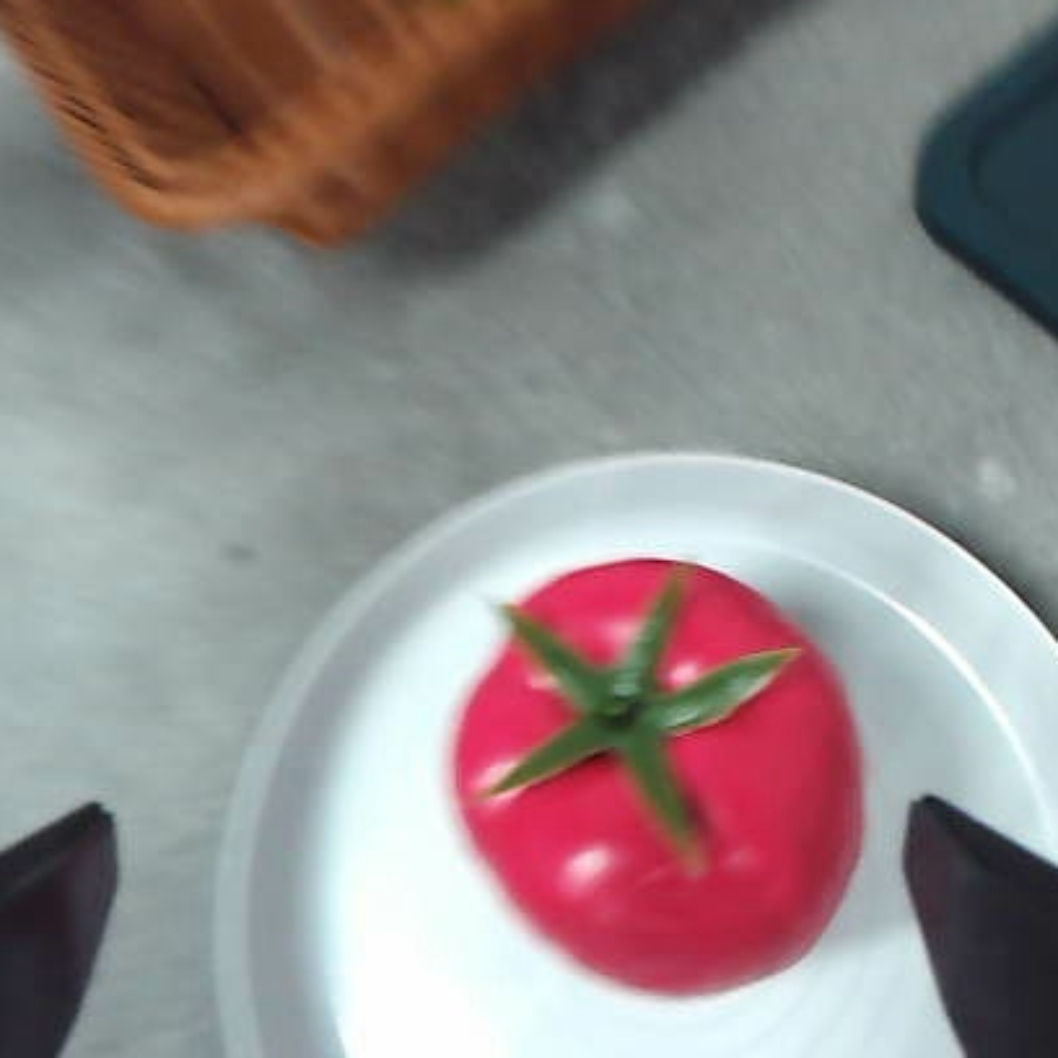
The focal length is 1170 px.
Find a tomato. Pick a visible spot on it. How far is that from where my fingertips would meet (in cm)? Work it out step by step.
Where the fingertips would meet: pixel (519, 837), depth ≈ 12.3 cm
Tomato: pixel (659, 805), depth ≈ 19.1 cm
Forward = object depth - fingertip depth = 19.1 - 12.3 = 6.8 cm
Right of the fingertips ≈ 2.3 cm
Down from the fingertips ≈ 1.1 cm
Distance = sqrt(forward^2 + right^2 + down^2) = sqrt(6.8^2 + 2.3^2 + 1.1^2) = 7.3 cm
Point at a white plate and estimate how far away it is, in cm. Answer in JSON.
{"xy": [413, 1038], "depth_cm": 25.4}
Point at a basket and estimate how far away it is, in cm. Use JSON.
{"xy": [278, 81], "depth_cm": 36.0}
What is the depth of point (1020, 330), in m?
0.274
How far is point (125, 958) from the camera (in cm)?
28.3
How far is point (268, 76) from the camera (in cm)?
36.2
